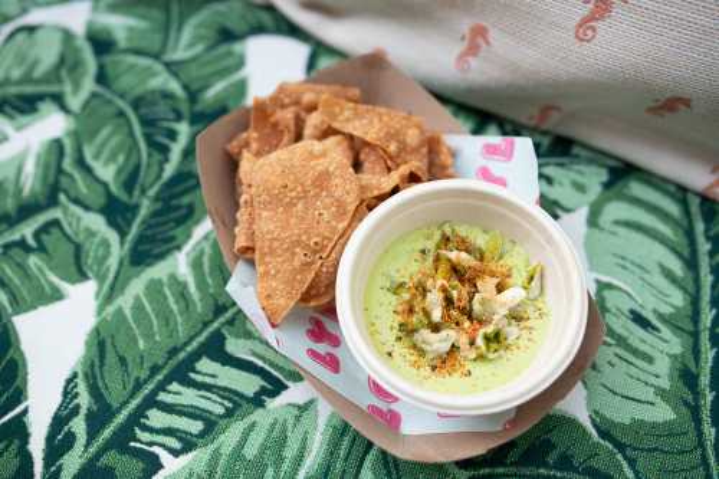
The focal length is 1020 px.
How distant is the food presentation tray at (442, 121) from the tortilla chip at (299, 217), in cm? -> Approximately 10.8 centimetres.
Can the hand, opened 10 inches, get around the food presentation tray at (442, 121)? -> Yes
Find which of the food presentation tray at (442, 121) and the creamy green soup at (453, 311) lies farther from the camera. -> The food presentation tray is further away.
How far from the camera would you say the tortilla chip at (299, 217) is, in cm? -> Somewhere near 49.0 centimetres.
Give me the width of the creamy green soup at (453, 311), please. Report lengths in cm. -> Around 8.6 centimetres, I'd say.
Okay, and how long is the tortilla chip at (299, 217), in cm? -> I'd put the tortilla chip at (299, 217) at 9.0 centimetres.
